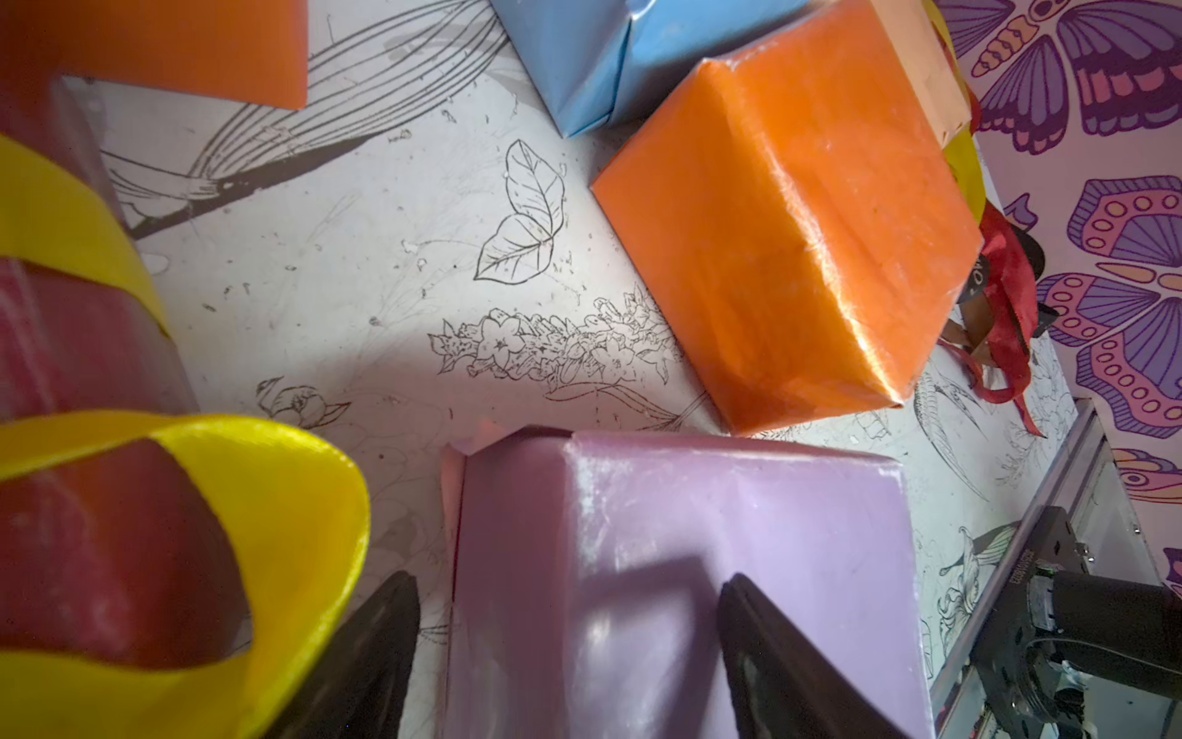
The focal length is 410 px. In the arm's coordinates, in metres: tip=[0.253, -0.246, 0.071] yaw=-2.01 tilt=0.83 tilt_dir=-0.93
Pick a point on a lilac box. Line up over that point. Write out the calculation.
Lilac box: at (670, 511)
Going straight down, the gripper lands at: (571, 597)
Offset right in the image ≈ 0.017 m
Offset up in the image ≈ 0.019 m
Image right, in the arm's axes = (cos(yaw), sin(yaw)) = (cos(-2.01), sin(-2.01)) = (-0.425, -0.905)
Image up, in the arm's axes = (-sin(yaw), cos(yaw)) = (0.905, -0.425)
Move = offset right × image right + offset up × image up = 0.017 × (-0.425, -0.905) + 0.019 × (0.905, -0.425) = (0.010, -0.023) m
Target = tip + move = (0.253, -0.246) + (0.010, -0.023) = (0.263, -0.269) m
Distance to move = √(0.010² + (-0.023)²) = 0.025 m
Lined up already (within 0.02 m)? 0.025 ≥ 0.02, so no
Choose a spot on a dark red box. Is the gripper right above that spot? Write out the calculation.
Dark red box: at (108, 549)
Going straight down, the gripper lands at: (571, 597)
Offset right in the image ≈ -0.077 m
Offset up in the image ≈ 0.017 m
Image right, in the arm's axes = (cos(yaw), sin(yaw)) = (cos(-2.01), sin(-2.01)) = (-0.425, -0.905)
Image up, in the arm's axes = (-sin(yaw), cos(yaw)) = (0.905, -0.425)
Move = offset right × image right + offset up × image up = -0.077 × (-0.425, -0.905) + 0.017 × (0.905, -0.425) = (0.048, 0.062) m
Target = tip + move = (0.253, -0.246) + (0.048, 0.062) = (0.301, -0.184) m
Distance to move = √(0.048² + 0.062²) = 0.078 m
Lined up (within 0.02 m)? 0.078 ≥ 0.02, so no
